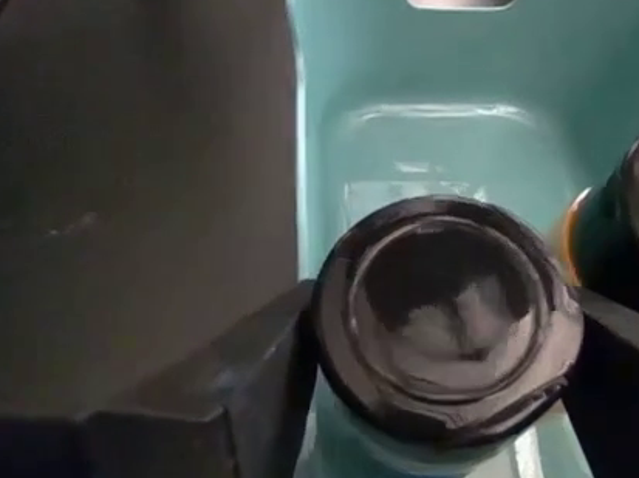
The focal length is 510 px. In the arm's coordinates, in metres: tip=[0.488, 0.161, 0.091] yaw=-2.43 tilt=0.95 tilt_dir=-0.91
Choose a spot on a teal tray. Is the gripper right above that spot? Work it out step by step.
Teal tray: at (355, 33)
Spot straight below the gripper: (431, 302)
Offset right in the image ≈ -0.020 m
Offset up in the image ≈ 0.135 m
Image right, in the arm's axes = (cos(yaw), sin(yaw)) = (cos(-2.43), sin(-2.43)) = (-0.757, -0.653)
Image up, in the arm's axes = (-sin(yaw), cos(yaw)) = (0.653, -0.757)
Move = offset right * image right + offset up * image up = -0.020 * (-0.757, -0.653) + 0.135 * (0.653, -0.757) = (0.103, -0.089) m
Goal = tip + move = (0.488, 0.161) + (0.103, -0.089) = (0.591, 0.072) m
Distance to move = sqrt(0.103^2 + (-0.089)^2) = 0.136 m
Lined up (within 0.02 m)? 0.136 >= 0.02, so no
